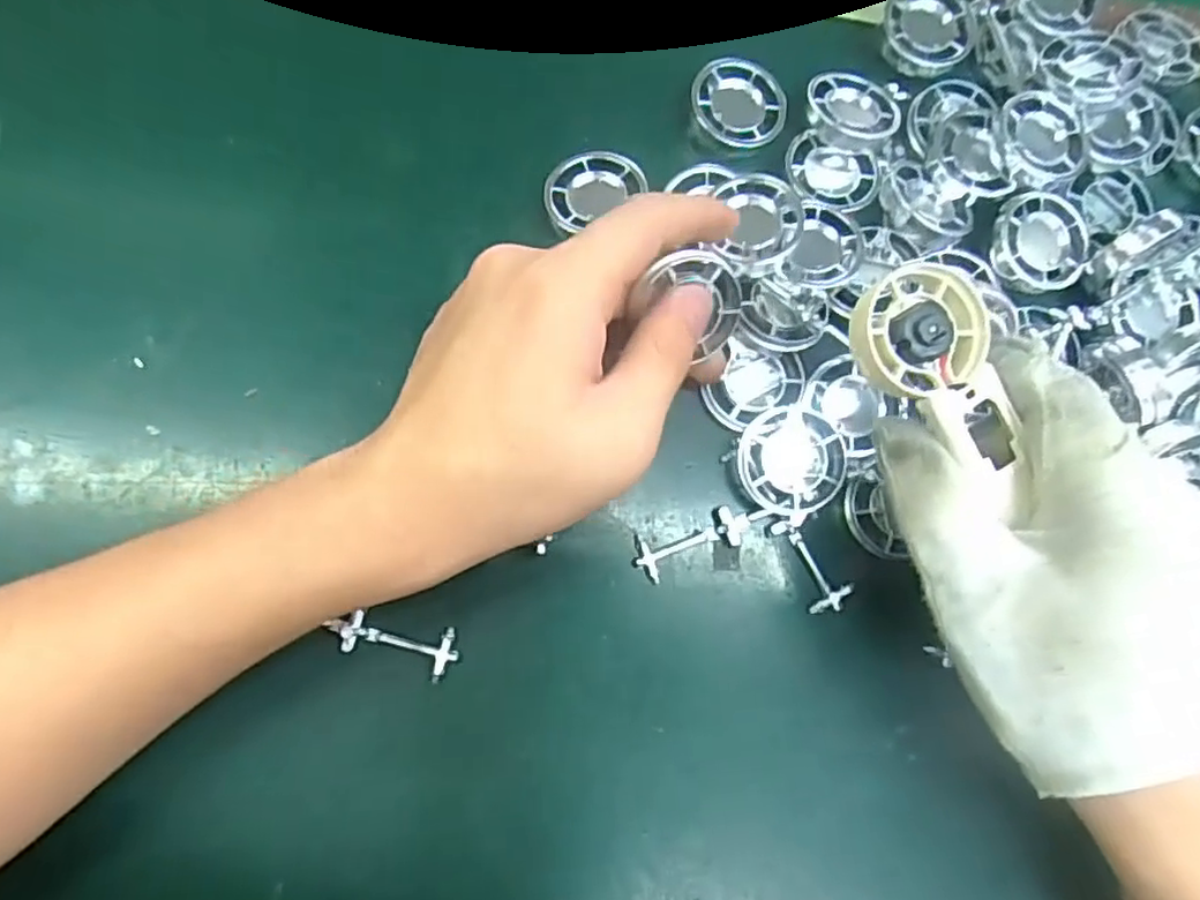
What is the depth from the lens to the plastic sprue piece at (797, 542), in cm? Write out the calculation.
Opposite edges: (787, 515), (837, 612)
Physical size across the line of sight ~ 4.0 cm
Apparent size = sqrt((837 - 787)**2 + (612 - 515)**2) = 109 px
Focal length ~ 750 px
Depth = focal length * physical size / apparent size = 750 * 4.0 / 109 = 27.5 cm
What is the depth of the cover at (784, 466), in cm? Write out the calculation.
Opposite edges: (734, 459), (847, 459)
Physical size across the line of sight ~ 4.1 cm
Apparent size = 847 - 734 = 113 px
Depth = focal length * physical size / apparent size = 750 * 4.1 / 113 = 27.2 cm
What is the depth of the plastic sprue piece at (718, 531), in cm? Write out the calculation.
Opposite edges: (632, 562), (769, 517)
Physical size across the line of sight ~ 5.2 cm
Apparent size = sqrt((769 - 632)**2 + (562 - 517)**2) = 144 px
Depth = focal length * physical size / apparent size = 750 * 5.2 / 144 = 27.1 cm
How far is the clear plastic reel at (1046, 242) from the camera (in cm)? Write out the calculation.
Opposite edges: (1039, 191), (1039, 294)
Physical size across the line of sight ~ 4.1 cm
Apparent size = 294 - 191 = 103 px
Depth = focal length * physical size / apparent size = 750 * 4.1 / 103 = 29.9 cm
